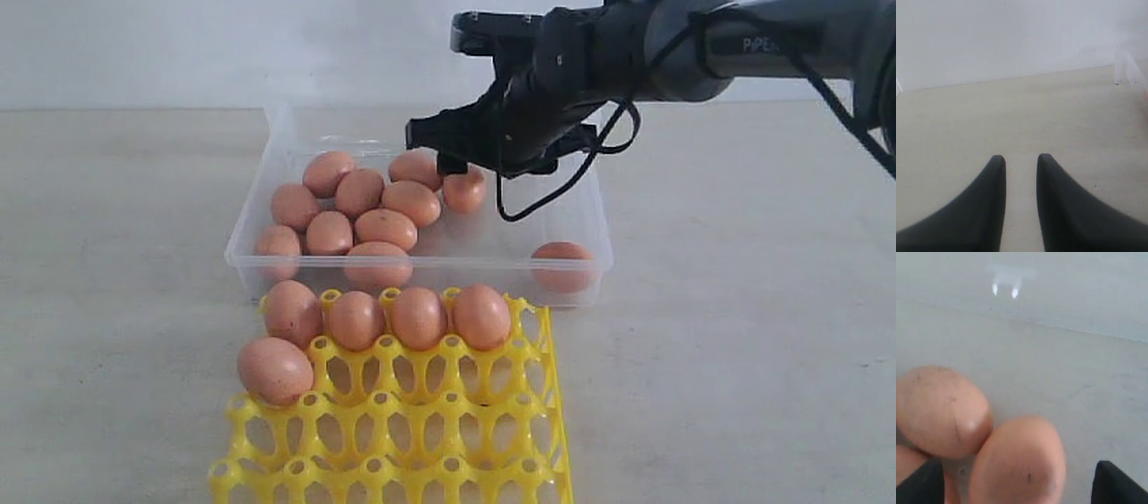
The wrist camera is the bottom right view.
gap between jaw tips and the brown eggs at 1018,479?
0.012 m
